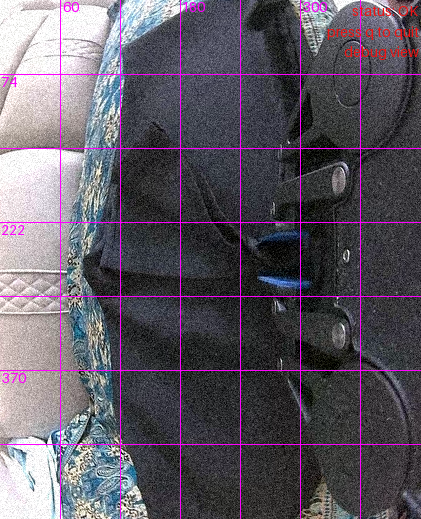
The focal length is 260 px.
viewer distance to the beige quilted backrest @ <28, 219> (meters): 0.448
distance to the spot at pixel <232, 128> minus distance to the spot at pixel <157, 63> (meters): -0.053
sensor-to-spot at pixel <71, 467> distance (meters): 0.341
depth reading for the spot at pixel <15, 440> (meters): 0.403
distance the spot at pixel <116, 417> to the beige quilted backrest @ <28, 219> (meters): 0.433
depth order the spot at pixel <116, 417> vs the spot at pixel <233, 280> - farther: spot at pixel <116, 417>
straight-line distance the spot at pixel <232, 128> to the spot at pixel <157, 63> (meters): 0.156
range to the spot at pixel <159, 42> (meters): 0.237
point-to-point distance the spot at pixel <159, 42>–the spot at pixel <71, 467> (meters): 0.714
